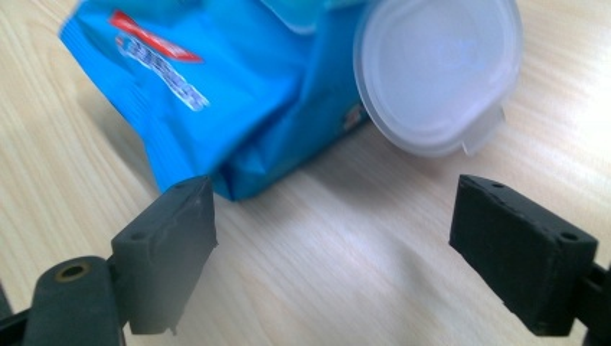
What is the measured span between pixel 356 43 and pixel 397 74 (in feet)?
0.058

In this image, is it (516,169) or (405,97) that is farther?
(516,169)

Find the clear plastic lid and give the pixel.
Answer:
(438, 71)

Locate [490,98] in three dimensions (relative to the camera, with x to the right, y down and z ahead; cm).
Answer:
(7.4, -2.9, 12.4)

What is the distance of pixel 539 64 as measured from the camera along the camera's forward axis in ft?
0.586

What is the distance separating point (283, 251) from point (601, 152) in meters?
0.155

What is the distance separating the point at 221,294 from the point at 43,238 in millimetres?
83

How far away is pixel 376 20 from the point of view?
104 millimetres

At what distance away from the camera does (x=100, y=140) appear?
0.525ft

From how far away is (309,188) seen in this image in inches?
5.58

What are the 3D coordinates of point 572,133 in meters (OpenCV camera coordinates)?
(0.131, -0.019, 0.152)

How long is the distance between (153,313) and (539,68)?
0.218 m

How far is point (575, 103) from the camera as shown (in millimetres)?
162

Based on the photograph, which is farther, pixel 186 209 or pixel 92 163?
pixel 92 163

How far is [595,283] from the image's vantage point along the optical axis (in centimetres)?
6.1

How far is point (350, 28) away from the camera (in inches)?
4.17

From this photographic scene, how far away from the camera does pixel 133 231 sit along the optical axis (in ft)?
0.209

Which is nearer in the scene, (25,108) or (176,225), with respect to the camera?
(176,225)
